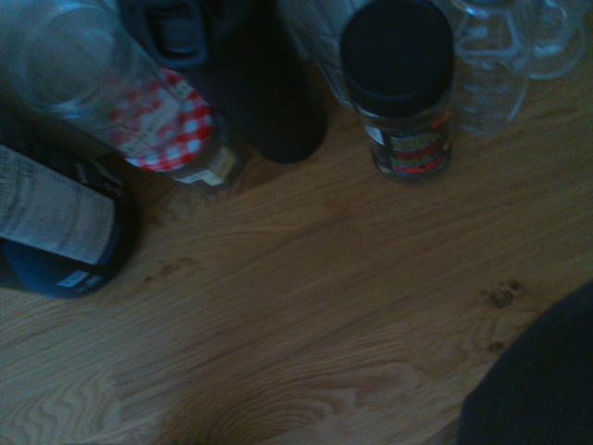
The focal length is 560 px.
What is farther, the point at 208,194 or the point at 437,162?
the point at 208,194

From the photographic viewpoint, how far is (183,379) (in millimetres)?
436

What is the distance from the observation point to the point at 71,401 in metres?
0.451

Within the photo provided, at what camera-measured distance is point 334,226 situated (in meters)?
0.438

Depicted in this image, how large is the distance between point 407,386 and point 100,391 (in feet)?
0.786

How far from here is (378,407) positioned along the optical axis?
40.2 centimetres

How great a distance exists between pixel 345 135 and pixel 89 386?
0.287 meters

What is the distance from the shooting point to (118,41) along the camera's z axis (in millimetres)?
333

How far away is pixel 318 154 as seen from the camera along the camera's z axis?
0.455 metres

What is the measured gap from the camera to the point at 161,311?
45.3 cm

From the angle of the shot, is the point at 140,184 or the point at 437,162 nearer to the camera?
the point at 437,162

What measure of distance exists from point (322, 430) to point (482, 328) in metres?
0.135

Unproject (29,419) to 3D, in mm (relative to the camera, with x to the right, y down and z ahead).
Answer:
(-215, 158, 457)

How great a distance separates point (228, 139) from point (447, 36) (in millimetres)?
196

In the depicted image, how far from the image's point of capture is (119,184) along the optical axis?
461 millimetres

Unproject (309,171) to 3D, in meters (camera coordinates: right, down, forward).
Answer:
(0.010, -0.043, 0.453)

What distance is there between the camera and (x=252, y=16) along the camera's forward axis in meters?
0.284

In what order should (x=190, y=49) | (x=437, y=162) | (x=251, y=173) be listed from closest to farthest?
(x=190, y=49), (x=437, y=162), (x=251, y=173)

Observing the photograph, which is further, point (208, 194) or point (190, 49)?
point (208, 194)

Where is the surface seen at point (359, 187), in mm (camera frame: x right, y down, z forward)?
(50, -28, 441)

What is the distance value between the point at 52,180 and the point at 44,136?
58mm

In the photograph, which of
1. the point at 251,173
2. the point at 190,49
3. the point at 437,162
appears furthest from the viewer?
the point at 251,173

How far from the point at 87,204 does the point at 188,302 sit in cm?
10.8
